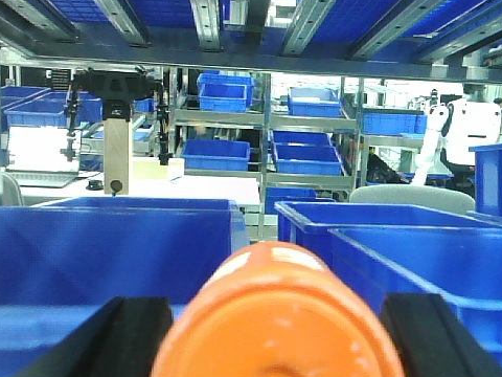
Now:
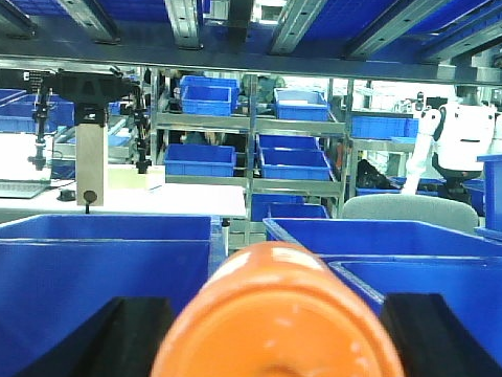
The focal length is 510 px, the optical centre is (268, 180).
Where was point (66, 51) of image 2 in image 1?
[105, 54]
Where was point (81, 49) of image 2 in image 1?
[117, 52]
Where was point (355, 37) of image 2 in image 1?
[356, 40]
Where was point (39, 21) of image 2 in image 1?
[82, 27]
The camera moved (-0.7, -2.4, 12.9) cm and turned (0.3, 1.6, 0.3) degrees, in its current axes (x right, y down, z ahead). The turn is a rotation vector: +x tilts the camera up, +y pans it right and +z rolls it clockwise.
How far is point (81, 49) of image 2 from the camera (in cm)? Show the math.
In image 1: (117, 52)
Lens distortion: small
Corrected for the turn = (117, 52) rotated by (-0.3, -1.6, -0.3) degrees = (101, 55)
Parallax in x = 101 - 81 = 20 px
Pixels from centre = 101 - 268 = -167 px
Depth = (focal length * move right - pixels from centre * move ahead) / parallax = (510 * (-0.7) - (-167) * 12.9) / 20 = (-357 - (-2154.3)) / 20 = 1797.3 / 20 = 89.9 cm
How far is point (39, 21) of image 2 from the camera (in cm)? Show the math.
In image 1: (82, 27)
Lens distortion: small
Corrected for the turn = (82, 27) rotated by (-0.3, -1.6, -0.3) degrees = (65, 29)
Parallax in x = 65 - 39 = 26 px
Pixels from centre = 65 - 268 = -203 px
Depth = (focal length * move right - pixels from centre * move ahead) / parallax = (510 * (-0.7) - (-203) * 12.9) / 26 = (-357 - (-2618.7)) / 26 = 2261.7 / 26 = 87.0 cm
